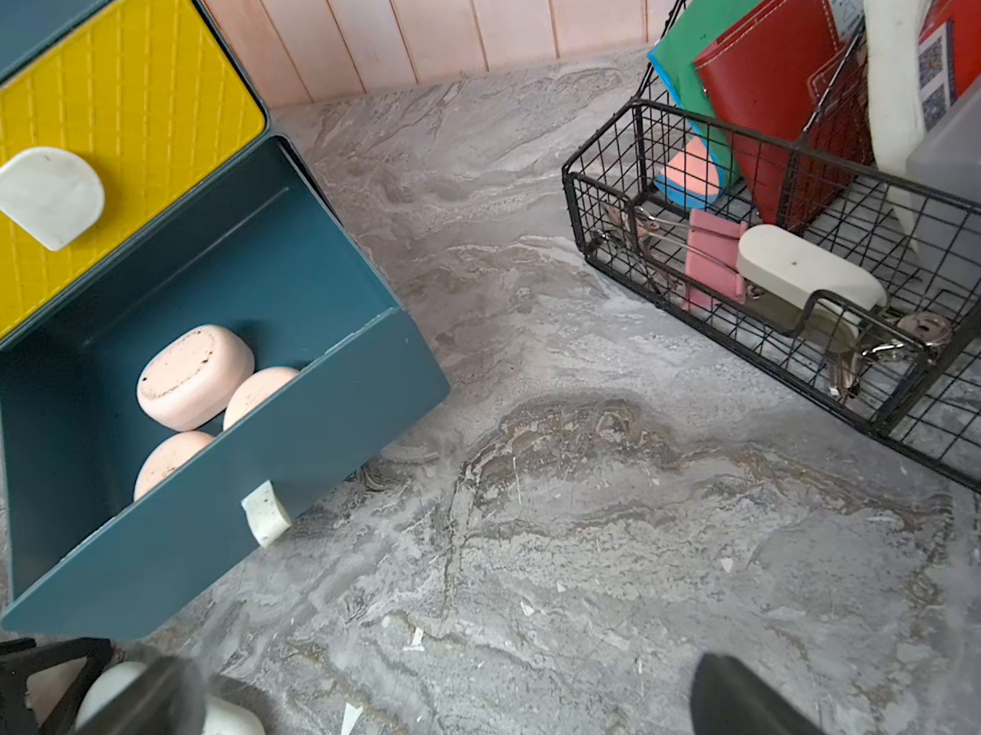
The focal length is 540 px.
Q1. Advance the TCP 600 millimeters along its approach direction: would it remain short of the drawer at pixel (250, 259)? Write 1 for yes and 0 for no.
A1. 0

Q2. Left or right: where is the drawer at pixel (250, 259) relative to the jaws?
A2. left

